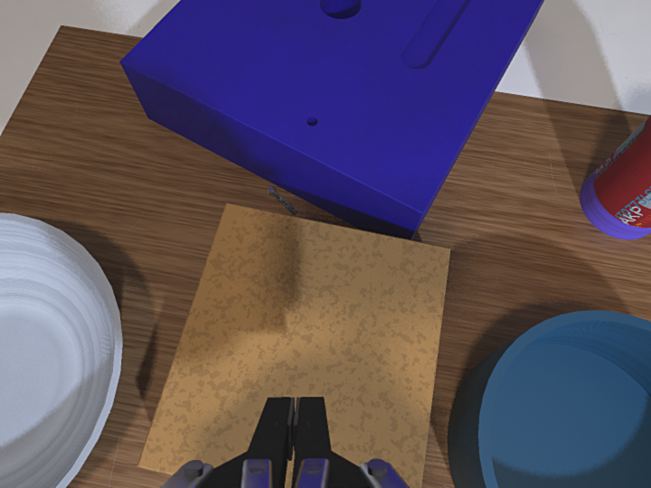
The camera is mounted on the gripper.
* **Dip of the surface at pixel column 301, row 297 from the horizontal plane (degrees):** 0 deg
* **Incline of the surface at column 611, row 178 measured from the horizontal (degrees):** 90 deg
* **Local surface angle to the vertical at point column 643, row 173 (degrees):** 0 deg
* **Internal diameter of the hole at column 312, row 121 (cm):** 0.5 centimeters
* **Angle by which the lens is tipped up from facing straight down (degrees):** 23 deg
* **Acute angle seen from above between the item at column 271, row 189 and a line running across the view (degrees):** 45 deg
